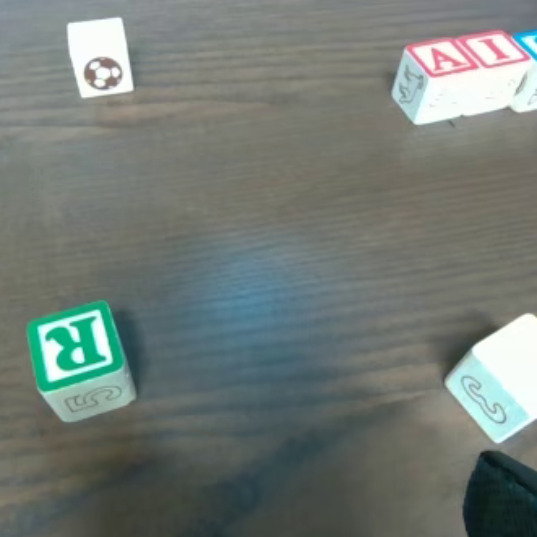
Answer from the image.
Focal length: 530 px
[request] Suppose a robot must pull the white block at 99,57, not push it, so it lines up with the image centre. Which side of the white block at 99,57 should the gripper hold, right or left?
[A] right
[B] left
[reply] A
[request] If you cut out the B-faced block at 438,67 and the white block at 99,57 and pasted them in a row keeping their left-to-right order, which would be leftmost, the B-faced block at 438,67 or the white block at 99,57?
[A] the white block
[B] the B-faced block
[reply] A
[request] Suppose a robot must pull the B-faced block at 438,67, not push it, so it lines up with the image centre. Which side of the B-faced block at 438,67 should the gripper hold, right or left?
[A] left
[B] right
[reply] A
